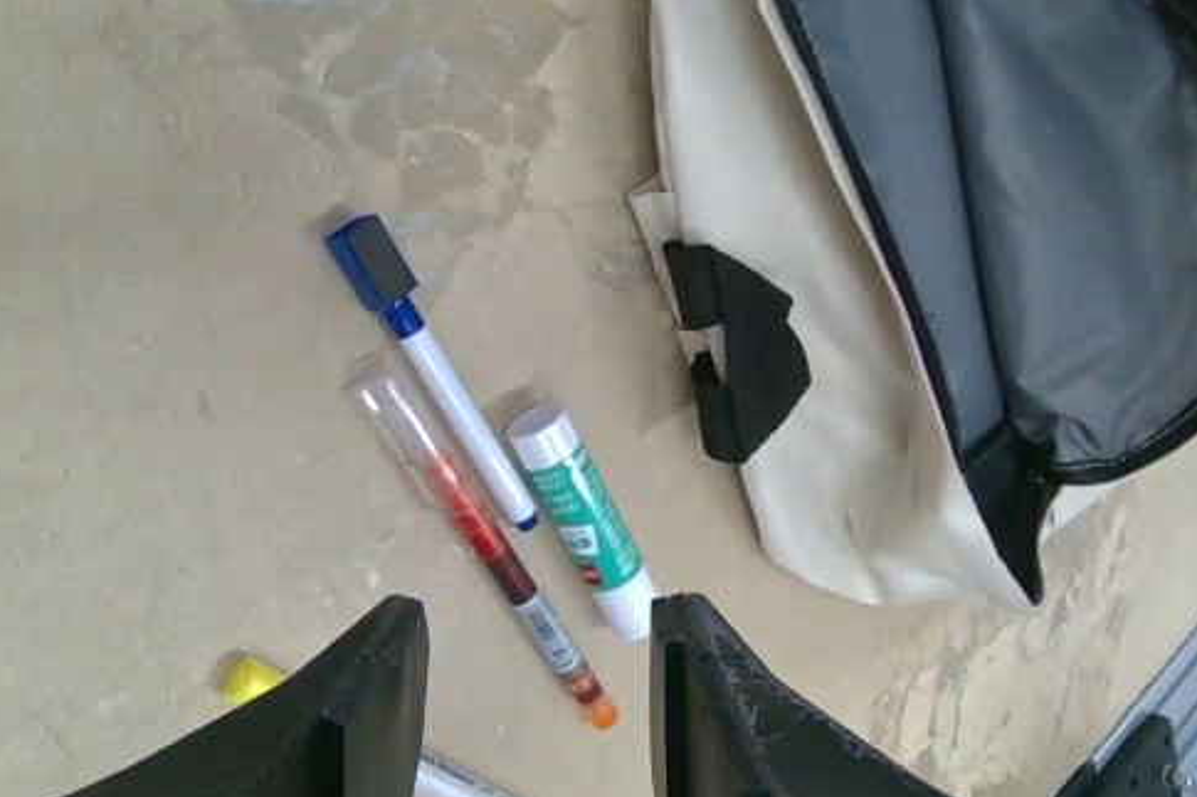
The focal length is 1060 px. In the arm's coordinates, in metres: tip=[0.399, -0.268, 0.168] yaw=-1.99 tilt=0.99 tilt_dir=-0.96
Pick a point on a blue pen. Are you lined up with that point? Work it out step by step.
Blue pen: at (364, 250)
Going straight down, the gripper lands at: (204, 522)
Error right in the image ~ 0.038 m
Error up in the image ~ 0.070 m
Image right, in the arm's axes = (cos(yaw), sin(yaw)) = (cos(-1.99), sin(-1.99)) = (-0.407, -0.913)
Image up, in the arm's axes = (-sin(yaw), cos(yaw)) = (0.913, -0.407)
Move = error right * image right + error up * image up = 0.038 * (-0.407, -0.913) + 0.070 * (0.913, -0.407) = (0.048, -0.063) m
Goal = tip + move = (0.399, -0.268) + (0.048, -0.063) = (0.447, -0.331) m
Length of the move = sqrt(0.048**2 + (-0.063)**2) = 0.079 m
Lined up (within 0.02 m)? 0.079 >= 0.02, so no
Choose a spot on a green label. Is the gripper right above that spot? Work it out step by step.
Green label: at (566, 484)
Going straight down, the gripper lands at: (204, 522)
Error right in the image ~ 0.101 m
Error up in the image ~ 0.008 m
Image right, in the arm's axes = (cos(yaw), sin(yaw)) = (cos(-1.99), sin(-1.99)) = (-0.407, -0.913)
Image up, in the arm's axes = (-sin(yaw), cos(yaw)) = (0.913, -0.407)
Move = error right * image right + error up * image up = 0.101 * (-0.407, -0.913) + 0.008 * (0.913, -0.407) = (-0.034, -0.095) m
Goal = tip + move = (0.399, -0.268) + (-0.034, -0.095) = (0.365, -0.363) m
Length of the move = sqrt((-0.034)**2 + (-0.095)**2) = 0.101 m
Lined up (within 0.02 m)? 0.101 >= 0.02, so no
